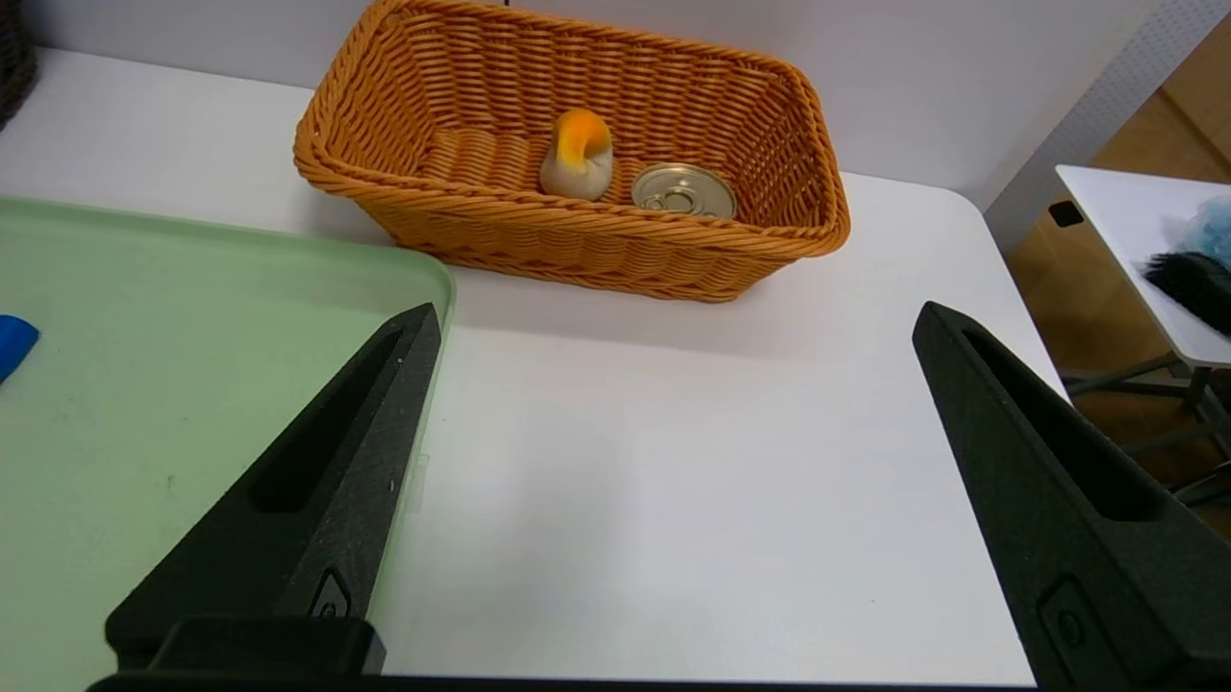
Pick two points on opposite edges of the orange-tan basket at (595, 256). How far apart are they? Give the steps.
Real size ≈ 29.6 cm
Opposite edges: (309, 104), (847, 202)
Size in pixels = sqrt((847 - 309)^2 + (202 - 104)^2) = 547 px
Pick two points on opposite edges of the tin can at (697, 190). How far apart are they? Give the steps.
Real size ≈ 6.5 cm
Opposite edges: (633, 182), (734, 195)
Size in pixels = sqrt((734 - 633)^2 + (195 - 182)^2) = 102 px
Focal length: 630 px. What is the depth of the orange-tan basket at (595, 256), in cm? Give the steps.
Distance = focal length * real size / size in pixels = 630 * 29.6 / 547 = 34.1 cm
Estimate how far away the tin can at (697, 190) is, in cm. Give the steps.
Distance = focal length * real size / size in pixels = 630 * 6.5 / 102 = 40.1 cm
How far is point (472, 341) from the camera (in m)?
0.362
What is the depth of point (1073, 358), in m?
1.564
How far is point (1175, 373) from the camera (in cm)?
152.5
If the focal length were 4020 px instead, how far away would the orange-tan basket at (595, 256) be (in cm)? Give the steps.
Distance = focal length * real size / size in pixels = 4020 * 29.6 / 547 = 217.5 cm
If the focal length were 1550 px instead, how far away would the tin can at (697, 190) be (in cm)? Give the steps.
Distance = focal length * real size / size in pixels = 1550 * 6.5 / 102 = 98.8 cm
